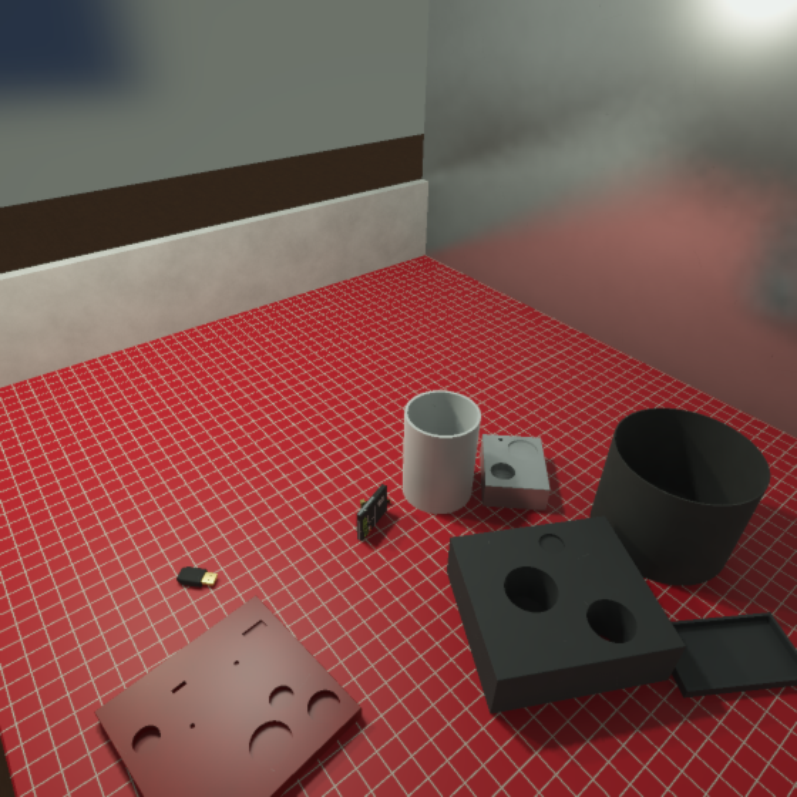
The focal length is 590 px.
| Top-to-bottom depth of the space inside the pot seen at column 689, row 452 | 11.3 cm |
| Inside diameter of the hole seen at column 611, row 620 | 4.2 cm |
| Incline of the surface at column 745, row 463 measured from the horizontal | 90 deg |
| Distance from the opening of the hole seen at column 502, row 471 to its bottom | 1.1 cm |
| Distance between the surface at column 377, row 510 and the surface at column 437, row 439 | 11.2 cm |
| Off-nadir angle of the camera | 54 deg |
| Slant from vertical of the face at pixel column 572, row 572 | 90 deg |
